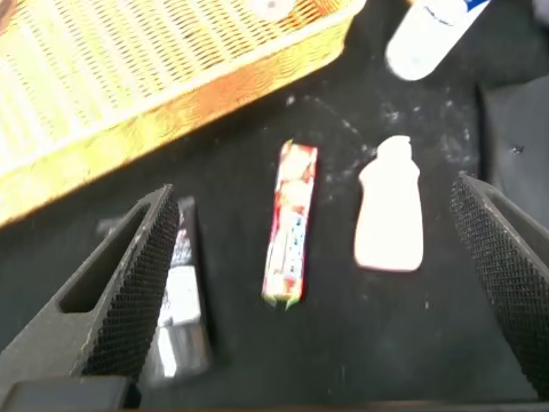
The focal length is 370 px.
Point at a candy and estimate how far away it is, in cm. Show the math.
Position in the image: (292, 223)
Endpoints: (281, 301), (302, 145)
Span in the image = sqrt((302 - 281)^2 + (301 - 145)^2) = 157 px
Actual span ≈ 13.2 cm
Distance = focal length * actual span / span in the image = 370 * 13.2 / 157 = 31.1 cm
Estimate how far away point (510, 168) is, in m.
0.327
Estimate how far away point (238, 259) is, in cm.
30.3
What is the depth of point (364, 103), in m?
0.357
